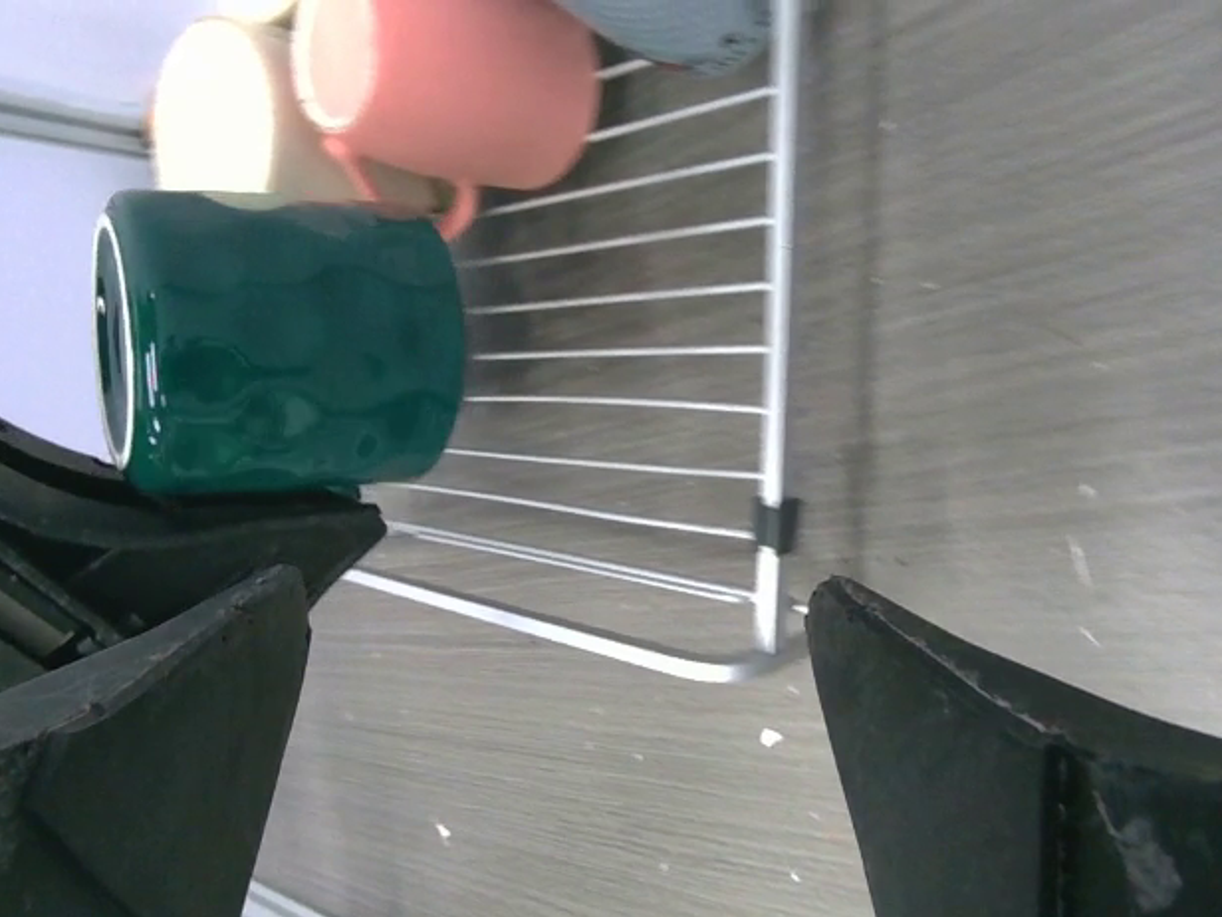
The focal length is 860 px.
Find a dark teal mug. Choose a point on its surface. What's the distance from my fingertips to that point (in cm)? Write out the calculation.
Where the fingertips would meet: pixel (555, 591), depth ≈ 14.9 cm
Dark teal mug: pixel (276, 306), depth ≈ 21.7 cm
Forward = object depth - fingertip depth = 21.7 - 14.9 = 6.8 cm
Right of the fingertips ≈ -7.2 cm
Down from the fingertips ≈ -6.4 cm
Distance = √(forward² + right² + down²) = √(6.8² + (-7.2)² + (-6.4)²) = 11.8 cm
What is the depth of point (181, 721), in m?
0.100
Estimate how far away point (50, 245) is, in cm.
80.3
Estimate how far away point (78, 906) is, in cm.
7.9
